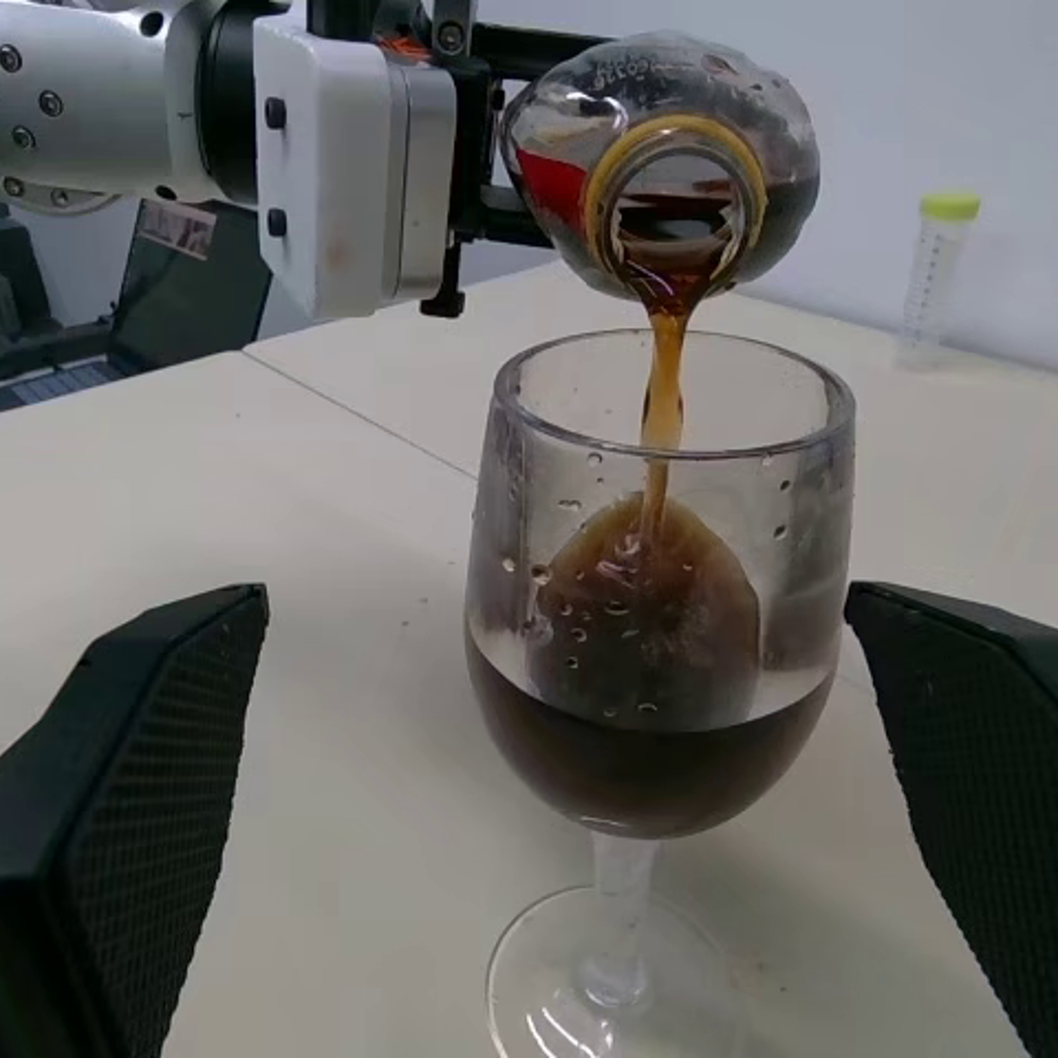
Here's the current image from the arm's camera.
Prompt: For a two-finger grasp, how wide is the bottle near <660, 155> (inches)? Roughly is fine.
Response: 2

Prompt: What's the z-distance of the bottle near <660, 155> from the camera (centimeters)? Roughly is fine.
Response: 14

